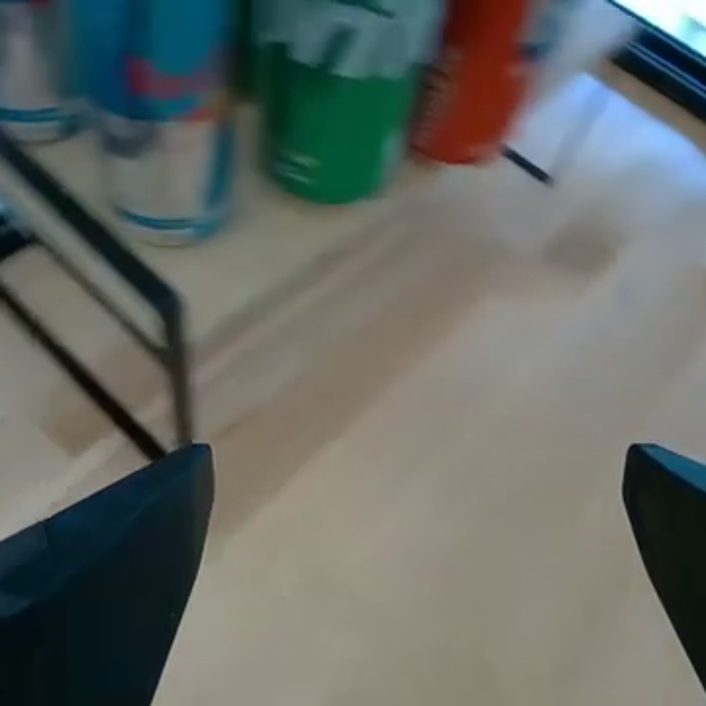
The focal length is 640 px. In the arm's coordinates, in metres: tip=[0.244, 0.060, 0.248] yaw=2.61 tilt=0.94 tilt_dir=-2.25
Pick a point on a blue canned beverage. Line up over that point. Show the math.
Blue canned beverage: pixel (155, 69)
Where the gripper would land: (273, 668)
Offset right in the image ≈ -0.069 m
Offset up in the image ≈ 0.138 m
Image right, in the arm's axes = (cos(yaw), sin(yaw)) = (cos(2.61), sin(2.61)) = (-0.862, 0.507)
Image up, in the arm's axes = (-sin(yaw), cos(yaw)) = (-0.507, -0.862)
Move = offset right · image right + offset up · image up = -0.069 · (-0.862, 0.507) + 0.138 · (-0.507, -0.862) = (-0.010, -0.154) m
New position = tip + move = (0.244, 0.060) + (-0.010, -0.154) = (0.234, -0.094) m
Distance to move = √((-0.010)² + (-0.154)²) = 0.154 m
Lined up before the move (within 0.02 m)? 0.154 ≥ 0.02, so no
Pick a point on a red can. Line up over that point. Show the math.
Red can: pixel (459, 89)
Where the gripper would land: (273, 668)
Offset right in the image ≈ 0.048 m
Offset up in the image ≈ 0.209 m
Image right, in the arm's axes = (cos(yaw), sin(yaw)) = (cos(2.61), sin(2.61)) = (-0.862, 0.507)
Image up, in the arm's axes = (-sin(yaw), cos(yaw)) = (-0.507, -0.862)
Move = offset right · image right + offset up · image up = 0.048 · (-0.862, 0.507) + 0.209 · (-0.507, -0.862) = (-0.147, -0.156) m
New position = tip + move = (0.244, 0.060) + (-0.147, -0.156) = (0.097, -0.096) m
Distance to move = √((-0.147)² + (-0.156)²) = 0.214 m
Lined up before the move (within 0.02 m)? 0.214 ≥ 0.02, so no
